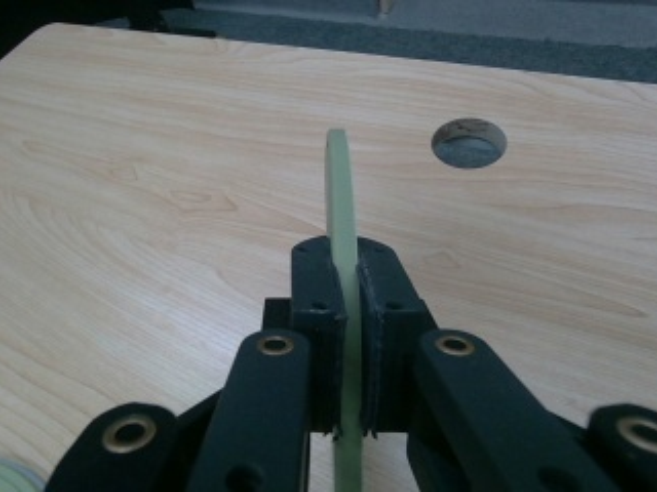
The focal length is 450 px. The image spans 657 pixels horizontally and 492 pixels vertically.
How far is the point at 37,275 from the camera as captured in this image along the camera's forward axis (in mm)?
309

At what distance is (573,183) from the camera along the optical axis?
0.284 m

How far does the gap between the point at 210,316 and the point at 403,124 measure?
0.197m

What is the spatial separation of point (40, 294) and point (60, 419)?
97 millimetres

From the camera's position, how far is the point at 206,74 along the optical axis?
414 millimetres

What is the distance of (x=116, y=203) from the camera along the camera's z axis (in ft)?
1.105

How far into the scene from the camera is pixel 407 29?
1430 millimetres

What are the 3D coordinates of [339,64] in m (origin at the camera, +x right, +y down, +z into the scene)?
(0.009, -0.158, 0.389)

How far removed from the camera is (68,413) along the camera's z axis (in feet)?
0.816

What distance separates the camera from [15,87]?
0.462 meters

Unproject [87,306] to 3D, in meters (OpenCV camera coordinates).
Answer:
(-0.162, 0.041, 0.288)

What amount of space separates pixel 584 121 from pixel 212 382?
29.3 cm

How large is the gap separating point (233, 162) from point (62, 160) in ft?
0.542

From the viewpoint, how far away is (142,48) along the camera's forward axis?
45.9cm

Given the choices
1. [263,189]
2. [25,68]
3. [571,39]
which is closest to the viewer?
[263,189]

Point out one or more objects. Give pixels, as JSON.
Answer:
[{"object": "plate", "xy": [337, 195]}]

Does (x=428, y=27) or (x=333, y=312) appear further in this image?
(x=428, y=27)

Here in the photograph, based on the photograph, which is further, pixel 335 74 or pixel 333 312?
pixel 335 74
